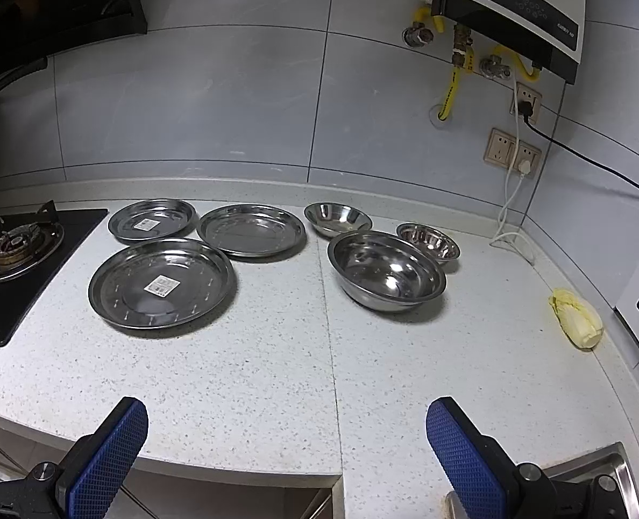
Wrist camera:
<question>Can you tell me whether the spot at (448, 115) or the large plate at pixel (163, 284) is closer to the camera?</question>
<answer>The large plate at pixel (163, 284)</answer>
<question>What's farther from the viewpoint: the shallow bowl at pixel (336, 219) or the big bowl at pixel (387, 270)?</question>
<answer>The shallow bowl</answer>
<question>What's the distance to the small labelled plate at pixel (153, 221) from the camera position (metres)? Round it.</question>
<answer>0.57 metres</answer>
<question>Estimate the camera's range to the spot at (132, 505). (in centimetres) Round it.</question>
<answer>67 centimetres</answer>
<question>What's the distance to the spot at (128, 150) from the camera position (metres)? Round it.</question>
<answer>0.59 metres</answer>
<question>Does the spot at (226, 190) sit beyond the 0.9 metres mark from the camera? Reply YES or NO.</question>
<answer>NO</answer>
